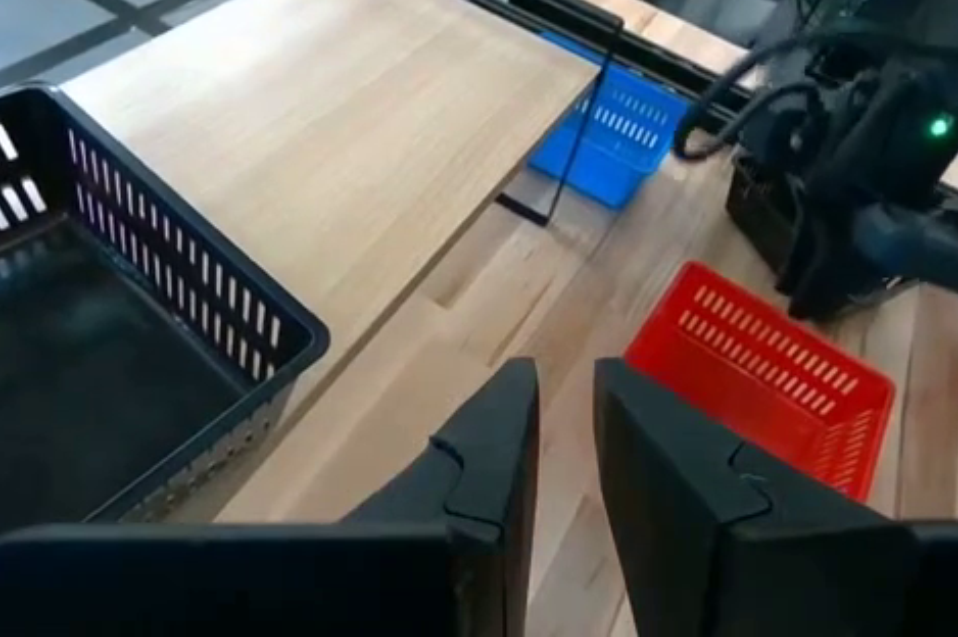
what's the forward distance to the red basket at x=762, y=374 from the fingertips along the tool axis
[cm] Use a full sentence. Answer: The forward distance from the fingertips along the tool axis to the red basket at x=762, y=374 is 31.9 cm.
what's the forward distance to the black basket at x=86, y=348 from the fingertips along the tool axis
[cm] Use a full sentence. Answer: The forward distance from the fingertips along the tool axis to the black basket at x=86, y=348 is 11.6 cm.
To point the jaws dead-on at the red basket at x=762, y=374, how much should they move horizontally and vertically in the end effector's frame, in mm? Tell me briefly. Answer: Move the gripper 164 mm right and 170 mm down.
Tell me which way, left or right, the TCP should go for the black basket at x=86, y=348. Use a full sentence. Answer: The black basket at x=86, y=348 is positioned to the gripper's left.
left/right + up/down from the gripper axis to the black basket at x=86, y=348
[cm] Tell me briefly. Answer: Shift 16.5 cm left and 5.0 cm down.
